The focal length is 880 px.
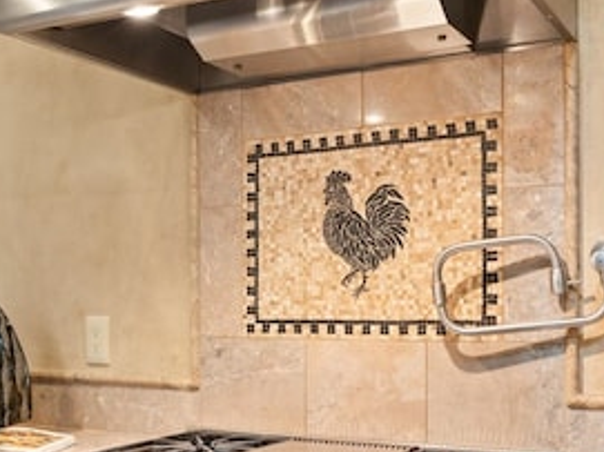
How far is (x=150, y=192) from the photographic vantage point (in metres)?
2.00

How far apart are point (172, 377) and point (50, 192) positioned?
0.57m

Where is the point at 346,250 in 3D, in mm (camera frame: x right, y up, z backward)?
(88, -50, -1731)

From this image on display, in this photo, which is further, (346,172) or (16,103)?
(16,103)

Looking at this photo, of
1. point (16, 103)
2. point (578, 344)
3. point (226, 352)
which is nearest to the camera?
point (578, 344)

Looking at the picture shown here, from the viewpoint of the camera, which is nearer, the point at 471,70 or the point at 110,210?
the point at 471,70

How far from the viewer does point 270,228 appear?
182cm

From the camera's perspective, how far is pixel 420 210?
166 cm

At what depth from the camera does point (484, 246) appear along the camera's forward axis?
154 cm

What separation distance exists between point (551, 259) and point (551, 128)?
0.23 m

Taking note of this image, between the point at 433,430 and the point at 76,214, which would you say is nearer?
the point at 433,430

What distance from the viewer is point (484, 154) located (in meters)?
1.61

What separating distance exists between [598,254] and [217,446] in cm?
78

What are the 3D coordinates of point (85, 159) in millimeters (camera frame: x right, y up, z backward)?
(-507, 153, -2110)

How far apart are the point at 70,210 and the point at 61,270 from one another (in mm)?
146

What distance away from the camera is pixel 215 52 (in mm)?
1687

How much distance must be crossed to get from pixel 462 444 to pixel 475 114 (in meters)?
0.60

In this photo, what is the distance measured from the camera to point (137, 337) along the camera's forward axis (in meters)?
2.00

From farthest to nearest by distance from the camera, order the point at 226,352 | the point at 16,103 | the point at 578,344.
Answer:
the point at 16,103 → the point at 226,352 → the point at 578,344

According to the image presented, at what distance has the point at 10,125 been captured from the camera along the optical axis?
224cm

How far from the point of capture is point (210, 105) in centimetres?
193

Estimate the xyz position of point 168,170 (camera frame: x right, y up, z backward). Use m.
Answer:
(-0.30, 0.12, -1.98)

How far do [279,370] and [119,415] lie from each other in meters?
0.45
